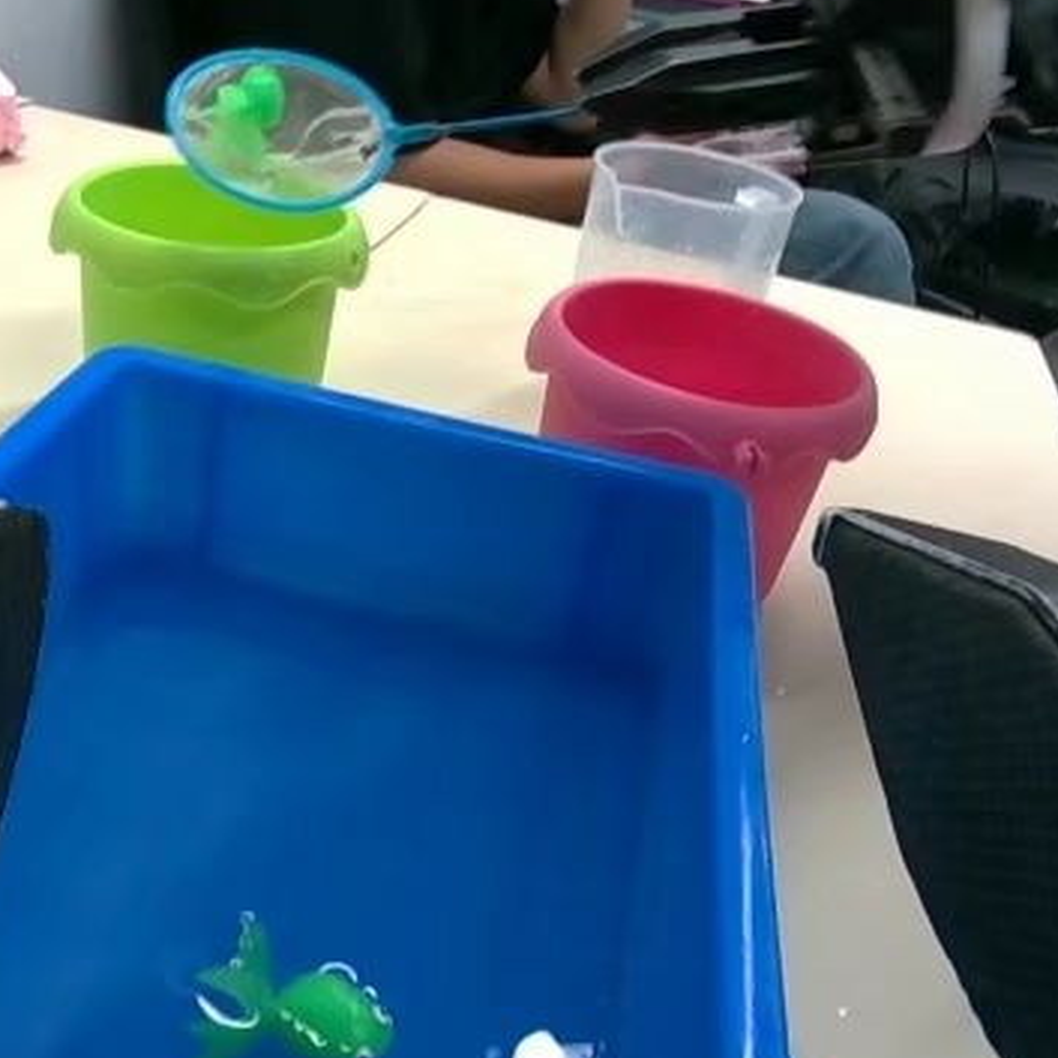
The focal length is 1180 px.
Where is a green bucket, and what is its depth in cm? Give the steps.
Position in the image: (196, 271)
Edge pixels: (53, 246), (356, 287)
Span in the image = sqrt((356 - 53)**2 + (287 - 246)**2) = 306 px
Real span ~ 10.5 cm
Distance = focal length * real span / span in the image = 1180 * 10.5 / 306 = 40.5 cm
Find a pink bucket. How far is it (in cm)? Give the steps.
Position in the image: (714, 373)
Edge pixels: (563, 290), (820, 482)
Span in the image = sqrt((820 - 563)**2 + (482 - 290)**2) = 321 px
Real span ~ 10.1 cm
Distance = focal length * real span / span in the image = 1180 * 10.1 / 321 = 37.1 cm
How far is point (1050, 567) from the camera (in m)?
0.08
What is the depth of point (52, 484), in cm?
30.2
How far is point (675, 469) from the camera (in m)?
0.32
